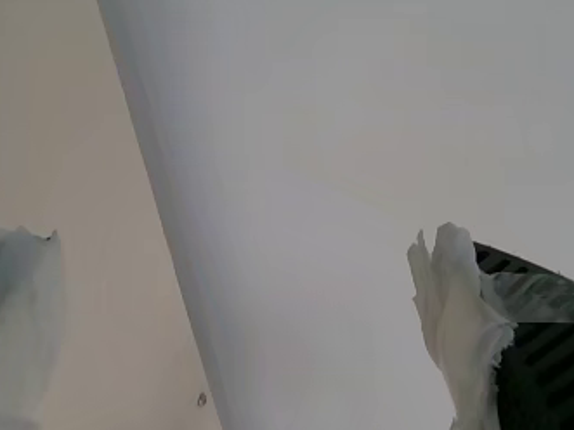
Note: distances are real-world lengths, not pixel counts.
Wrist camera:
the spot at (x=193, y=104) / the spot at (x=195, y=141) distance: 1.3 inches.
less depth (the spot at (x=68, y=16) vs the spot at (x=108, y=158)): The spot at (x=68, y=16).
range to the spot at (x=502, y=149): 17.6 inches.
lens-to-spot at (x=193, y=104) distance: 20.2 inches.
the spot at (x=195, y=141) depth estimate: 21.0 inches.
